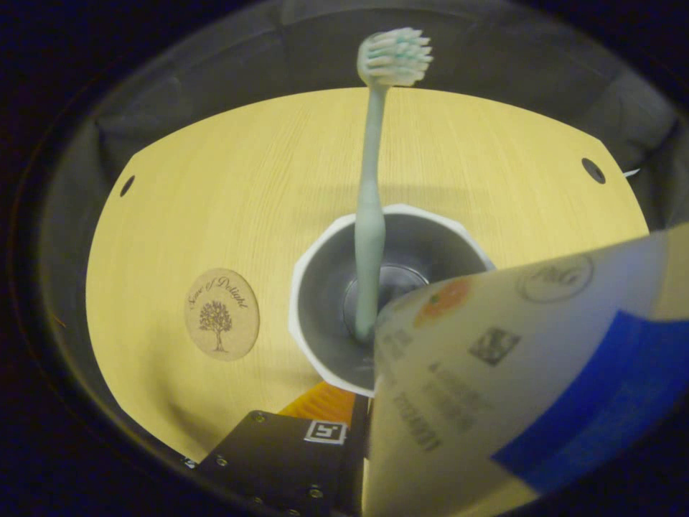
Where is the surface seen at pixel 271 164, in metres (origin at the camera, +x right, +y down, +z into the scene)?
(-0.079, -0.109, 0.212)

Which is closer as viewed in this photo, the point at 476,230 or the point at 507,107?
the point at 476,230

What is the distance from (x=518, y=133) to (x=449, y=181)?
158mm

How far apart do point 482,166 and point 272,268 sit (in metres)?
0.22

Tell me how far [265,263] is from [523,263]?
21.3 cm

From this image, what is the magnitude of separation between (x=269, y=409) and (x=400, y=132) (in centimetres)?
32.3

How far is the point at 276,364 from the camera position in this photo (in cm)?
15.8

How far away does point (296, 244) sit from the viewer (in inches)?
7.16

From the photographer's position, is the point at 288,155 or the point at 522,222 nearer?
the point at 522,222

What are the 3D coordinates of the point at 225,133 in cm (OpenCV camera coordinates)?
(-18.2, -19.9, 25.0)

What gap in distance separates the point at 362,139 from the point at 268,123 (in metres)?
0.14

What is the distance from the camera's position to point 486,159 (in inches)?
7.07

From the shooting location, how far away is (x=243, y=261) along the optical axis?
185 mm

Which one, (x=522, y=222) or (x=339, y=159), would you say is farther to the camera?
(x=339, y=159)

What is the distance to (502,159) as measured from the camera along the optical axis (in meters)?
0.18

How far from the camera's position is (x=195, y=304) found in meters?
0.18

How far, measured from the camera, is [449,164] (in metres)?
0.18

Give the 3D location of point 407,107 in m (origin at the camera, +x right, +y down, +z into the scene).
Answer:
(0.065, -0.212, 0.217)

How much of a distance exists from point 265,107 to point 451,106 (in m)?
0.26

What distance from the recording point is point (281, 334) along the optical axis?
0.16 meters

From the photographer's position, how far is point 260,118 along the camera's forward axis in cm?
24.8
